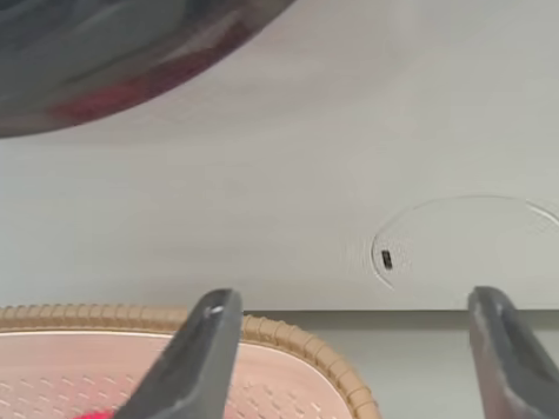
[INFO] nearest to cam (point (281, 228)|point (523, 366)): Point (523, 366).
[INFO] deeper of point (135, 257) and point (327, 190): Point (135, 257).
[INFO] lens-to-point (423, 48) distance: 9.2in.
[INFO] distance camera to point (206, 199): 12.5in.
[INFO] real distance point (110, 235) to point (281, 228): 4.0in.
